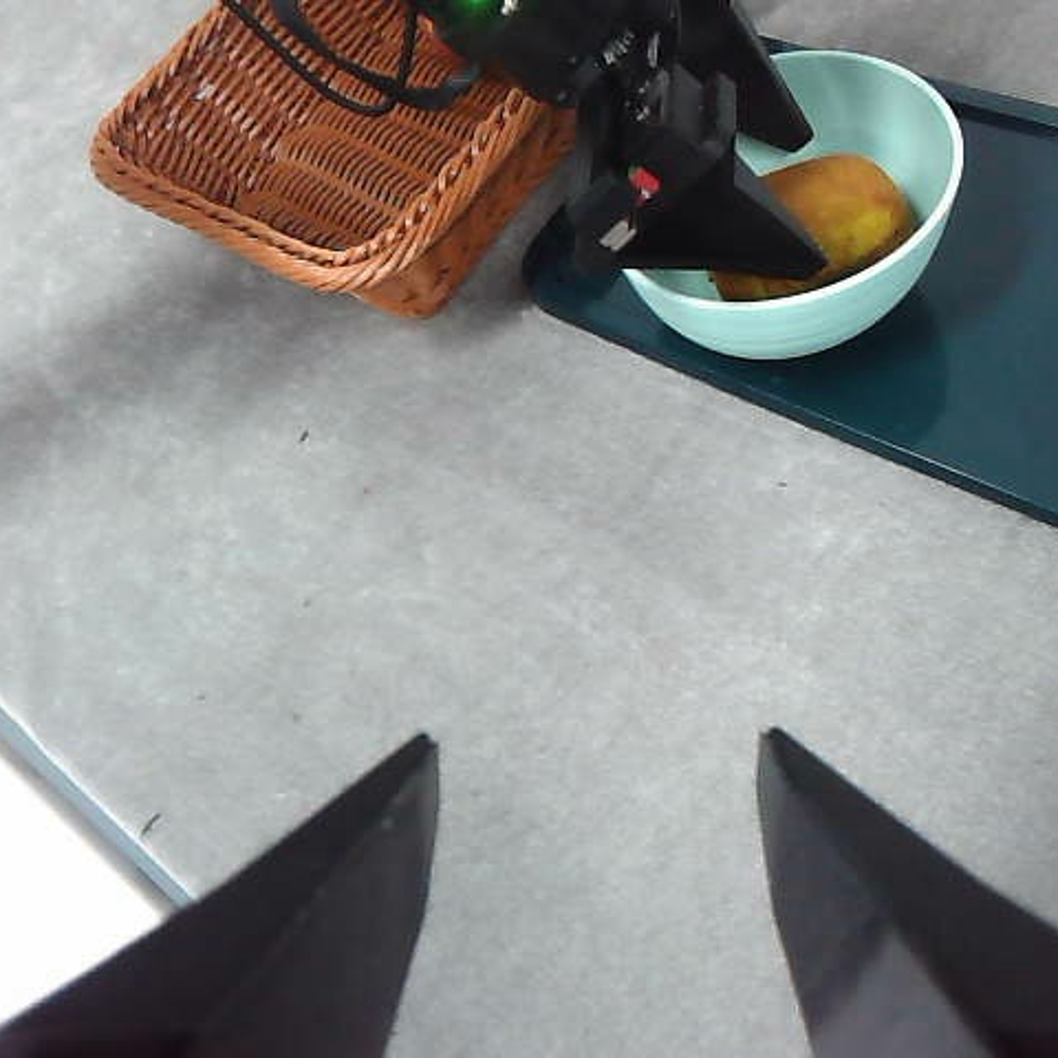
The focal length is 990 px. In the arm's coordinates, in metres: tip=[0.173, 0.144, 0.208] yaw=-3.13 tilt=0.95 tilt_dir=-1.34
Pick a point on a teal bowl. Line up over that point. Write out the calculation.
Teal bowl: at (871, 109)
Where the gripper would land: (786, 972)
Gap right in the image ≈ 0.063 m
Gap up in the image ≈ 0.273 m
Image right, in the arm's axes = (cos(yaw), sin(yaw)) = (cos(-3.13), sin(-3.13)) = (-1.000, -0.012)
Image up, in the arm's axes = (-sin(yaw), cos(yaw)) = (0.012, -1.000)
Move = gap right * image right + gap up * image up = 0.063 * (-1.000, -0.012) + 0.273 * (0.012, -1.000) = (-0.060, -0.274) m
New position = tip + move = (0.173, 0.144) + (-0.060, -0.274) = (0.113, -0.130) m
Distance to move = sqrt((-0.060)^2 + (-0.274)^2) = 0.280 m
Lined up before moving (within 0.02 m)? 0.280 >= 0.02, so no
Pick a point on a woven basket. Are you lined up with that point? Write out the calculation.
Woven basket: at (314, 219)
Where the gripper would land: (786, 972)
Gap right in the image ≈ -0.181 m
Gap up in the image ≈ 0.321 m
Image right, in the arm's axes = (cos(yaw), sin(yaw)) = (cos(-3.13), sin(-3.13)) = (-1.000, -0.012)
Image up, in the arm's axes = (-sin(yaw), cos(yaw)) = (0.012, -1.000)
Move = gap right * image right + gap up * image up = -0.181 * (-1.000, -0.012) + 0.321 * (0.012, -1.000) = (0.185, -0.319) m
New position = tip + move = (0.173, 0.144) + (0.185, -0.319) = (0.358, -0.175) m
Distance to move = sqrt(0.185^2 + (-0.319)^2) = 0.369 m
Lined up (within 0.02 m)? 0.369 >= 0.02, so no
